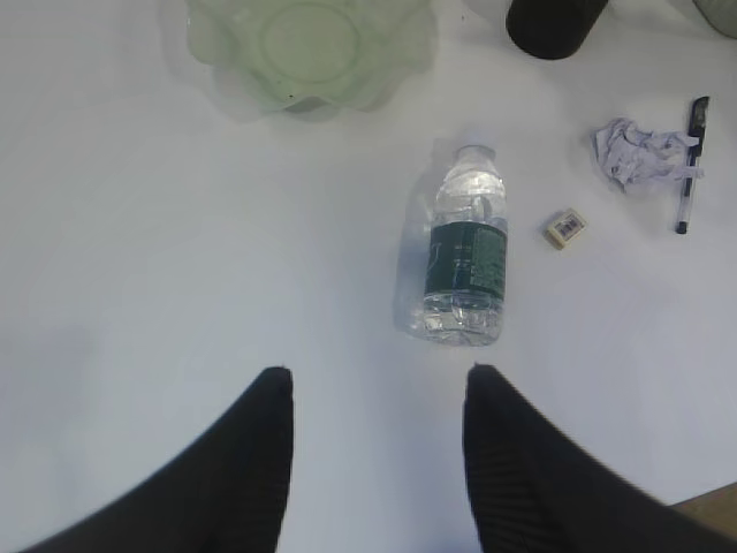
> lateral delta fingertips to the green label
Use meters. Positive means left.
-0.067
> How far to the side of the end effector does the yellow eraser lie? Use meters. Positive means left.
-0.164
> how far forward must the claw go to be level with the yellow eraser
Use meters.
0.357
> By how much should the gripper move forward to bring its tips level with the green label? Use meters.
0.287
